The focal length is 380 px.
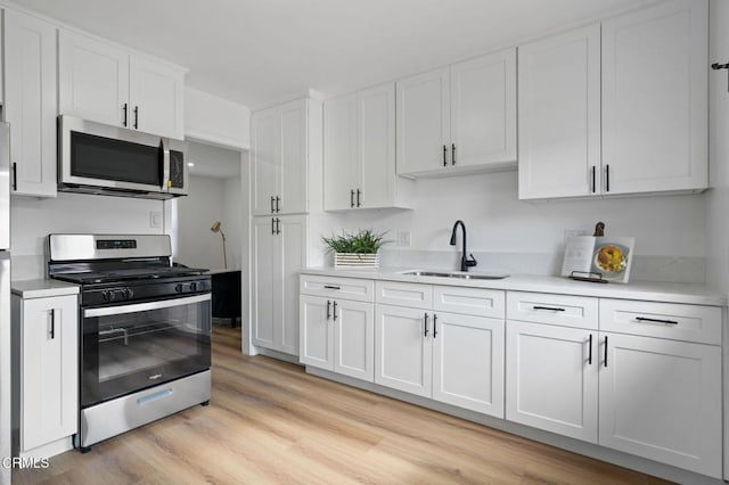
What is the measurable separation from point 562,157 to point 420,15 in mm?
1171

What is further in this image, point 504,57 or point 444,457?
point 504,57

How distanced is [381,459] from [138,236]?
2.29 meters

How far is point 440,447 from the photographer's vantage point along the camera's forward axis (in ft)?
6.84

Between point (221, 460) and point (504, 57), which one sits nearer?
point (221, 460)

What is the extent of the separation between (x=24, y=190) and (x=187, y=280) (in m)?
0.98

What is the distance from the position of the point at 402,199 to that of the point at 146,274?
6.20ft

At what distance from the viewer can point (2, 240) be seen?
166 centimetres

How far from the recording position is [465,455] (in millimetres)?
2010

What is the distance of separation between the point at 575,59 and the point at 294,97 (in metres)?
2.19

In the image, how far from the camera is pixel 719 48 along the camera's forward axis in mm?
1721

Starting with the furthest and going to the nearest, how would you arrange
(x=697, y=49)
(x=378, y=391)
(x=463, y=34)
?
(x=378, y=391) → (x=463, y=34) → (x=697, y=49)

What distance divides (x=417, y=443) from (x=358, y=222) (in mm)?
1977

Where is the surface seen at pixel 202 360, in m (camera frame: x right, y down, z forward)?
(-1.10, 0.80, 2.58)

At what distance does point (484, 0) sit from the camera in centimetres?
203

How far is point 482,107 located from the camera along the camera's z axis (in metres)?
2.55

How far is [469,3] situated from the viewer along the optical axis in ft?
6.76

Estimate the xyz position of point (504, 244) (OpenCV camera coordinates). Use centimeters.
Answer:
(102, 1, 278)

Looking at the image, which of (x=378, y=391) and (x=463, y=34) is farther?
(x=378, y=391)

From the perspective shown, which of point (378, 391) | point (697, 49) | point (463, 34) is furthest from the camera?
point (378, 391)

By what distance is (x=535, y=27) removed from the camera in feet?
7.47

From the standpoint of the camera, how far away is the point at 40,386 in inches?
74.7

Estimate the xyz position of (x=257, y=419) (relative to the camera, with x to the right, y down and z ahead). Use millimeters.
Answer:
(-675, 1123, 2410)
